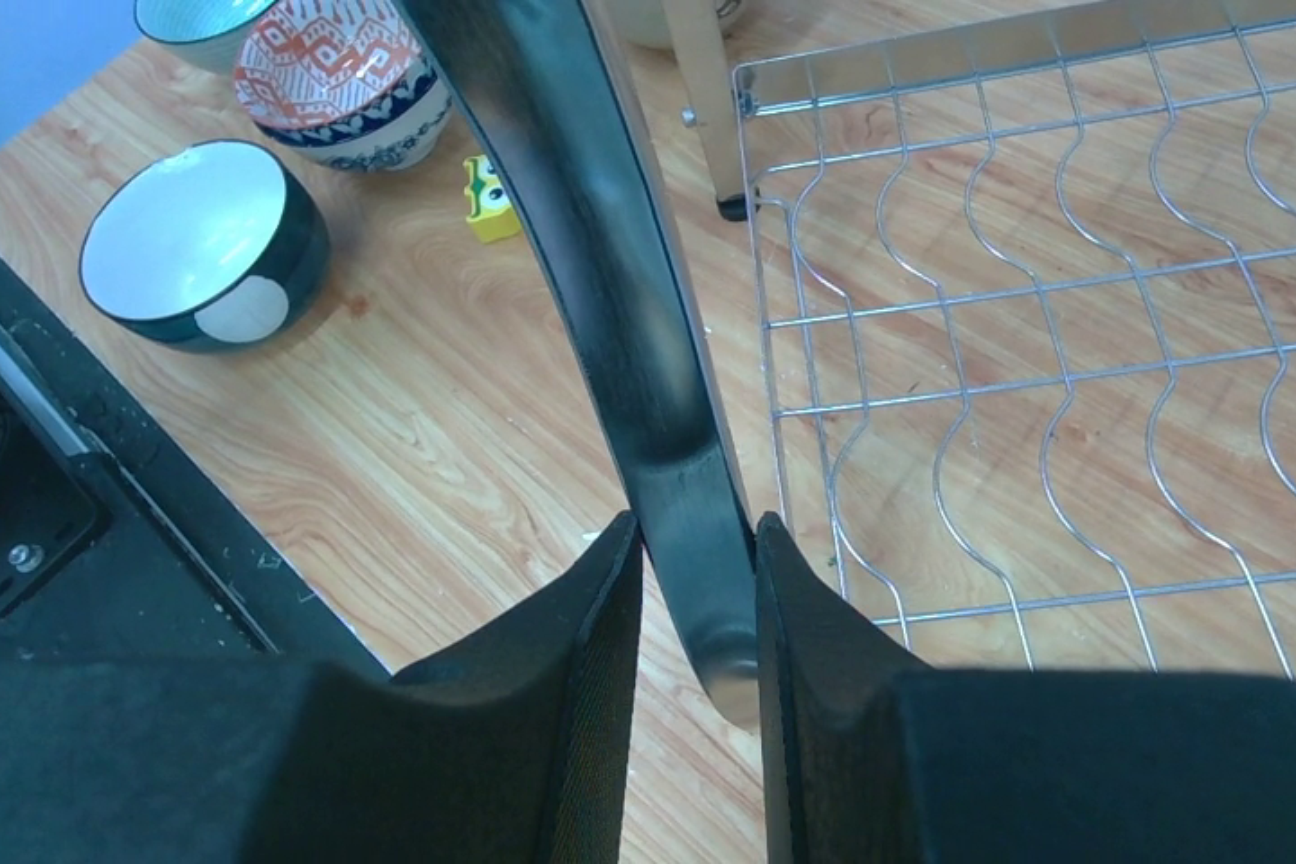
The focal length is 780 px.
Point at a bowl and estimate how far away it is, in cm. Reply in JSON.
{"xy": [207, 247], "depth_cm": 39.3}
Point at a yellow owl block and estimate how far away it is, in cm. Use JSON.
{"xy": [488, 215], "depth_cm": 41.1}
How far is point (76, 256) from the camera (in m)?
0.479
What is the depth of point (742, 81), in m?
0.442
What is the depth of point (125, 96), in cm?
53.9
